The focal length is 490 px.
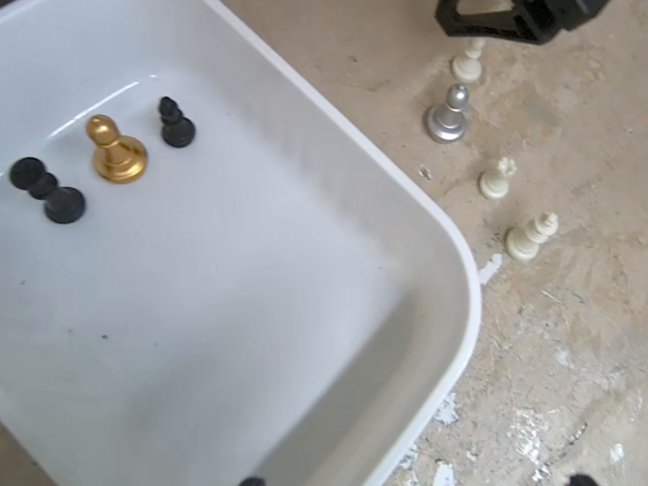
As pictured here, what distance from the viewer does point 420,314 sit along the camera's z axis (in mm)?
258

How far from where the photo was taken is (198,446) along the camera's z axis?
0.807ft

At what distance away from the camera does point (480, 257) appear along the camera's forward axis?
0.913 ft

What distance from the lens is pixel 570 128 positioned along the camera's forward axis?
30.8 centimetres

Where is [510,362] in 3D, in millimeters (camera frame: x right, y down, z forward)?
(104, 62, 259)

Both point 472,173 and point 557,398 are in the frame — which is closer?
point 557,398

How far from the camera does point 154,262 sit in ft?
0.90

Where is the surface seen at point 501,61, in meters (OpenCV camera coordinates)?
(0.125, -0.120, 0.325)

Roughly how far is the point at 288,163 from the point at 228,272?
6.6 cm

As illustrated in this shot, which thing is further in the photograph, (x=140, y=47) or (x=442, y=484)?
(x=140, y=47)

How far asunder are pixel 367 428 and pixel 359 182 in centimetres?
11.2

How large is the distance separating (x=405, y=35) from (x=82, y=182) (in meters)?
0.21

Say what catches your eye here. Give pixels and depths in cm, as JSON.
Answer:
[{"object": "white storage box", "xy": [432, 229], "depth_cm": 22.0}]

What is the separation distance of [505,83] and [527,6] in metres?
0.13

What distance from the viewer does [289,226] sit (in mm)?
281

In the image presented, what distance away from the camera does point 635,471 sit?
0.24 meters

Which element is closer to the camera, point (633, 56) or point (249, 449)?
point (249, 449)

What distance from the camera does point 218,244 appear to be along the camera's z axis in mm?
277
